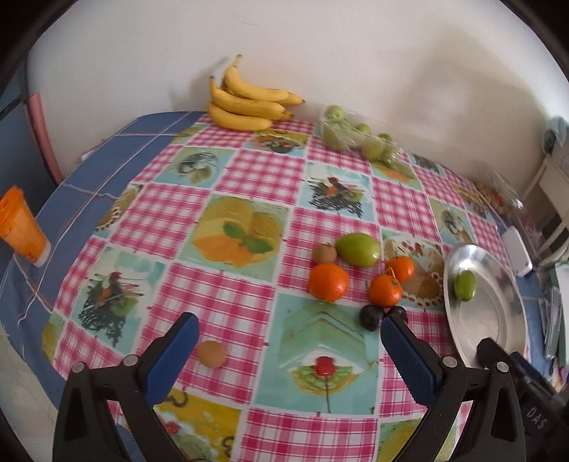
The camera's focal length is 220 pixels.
**Question:** From the camera, how far is the spot at <157, 108> (centimeters)?
**Answer:** 48.5

**Question:** Tell me the distance from the viewpoint to the spot at <237, 240>. Report lengths in centimeters.
**Answer:** 25.4

**Question:** How far does the camera sit from the spot at <410, 120> (centimeters)?
**Answer:** 41.7

**Question:** The spot at <299, 220> is less than 13 centimetres from camera, true? True or false?
**Answer:** False.

